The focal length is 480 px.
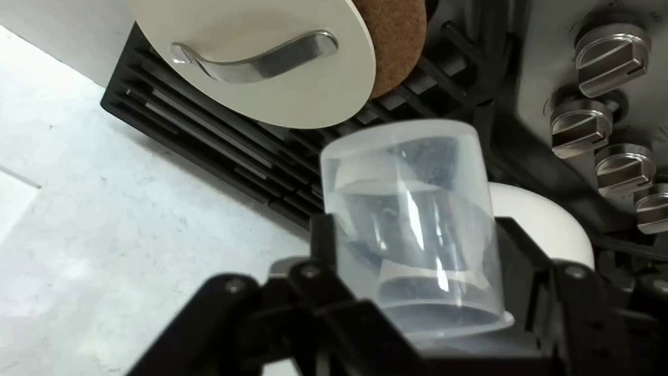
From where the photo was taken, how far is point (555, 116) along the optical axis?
380 millimetres

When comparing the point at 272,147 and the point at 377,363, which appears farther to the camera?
the point at 272,147

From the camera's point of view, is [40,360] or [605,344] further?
[40,360]

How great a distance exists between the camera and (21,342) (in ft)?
1.727

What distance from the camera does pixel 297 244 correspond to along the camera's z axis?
2.450 feet

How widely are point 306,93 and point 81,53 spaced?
34.9 centimetres

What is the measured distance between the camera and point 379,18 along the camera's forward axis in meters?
0.315

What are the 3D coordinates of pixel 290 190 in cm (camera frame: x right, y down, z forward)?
(-5.4, 0.4, 59.7)

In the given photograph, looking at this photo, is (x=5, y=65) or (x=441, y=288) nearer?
(x=441, y=288)

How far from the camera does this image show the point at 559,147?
376mm

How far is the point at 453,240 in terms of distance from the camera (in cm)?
14.7

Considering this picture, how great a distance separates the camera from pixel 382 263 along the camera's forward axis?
14.6cm

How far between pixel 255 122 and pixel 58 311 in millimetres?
321

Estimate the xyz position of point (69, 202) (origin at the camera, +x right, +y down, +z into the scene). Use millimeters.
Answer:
(-323, 17, 581)

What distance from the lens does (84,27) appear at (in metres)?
0.532

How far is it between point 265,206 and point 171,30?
37.9cm

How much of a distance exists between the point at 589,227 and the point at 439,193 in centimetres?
40.1
